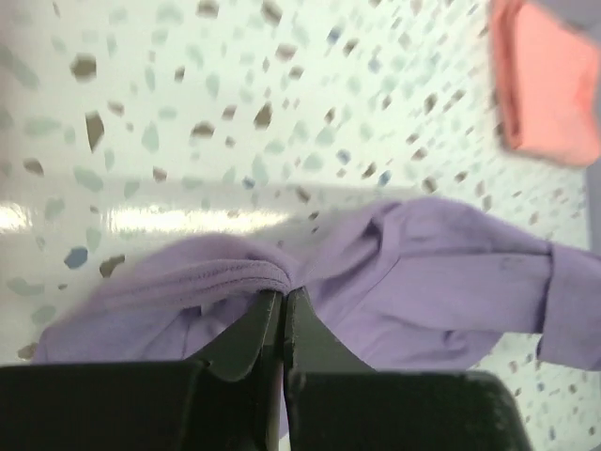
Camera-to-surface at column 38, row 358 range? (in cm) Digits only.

23

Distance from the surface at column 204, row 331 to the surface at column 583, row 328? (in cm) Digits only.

36

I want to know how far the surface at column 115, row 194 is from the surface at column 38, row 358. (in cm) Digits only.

12

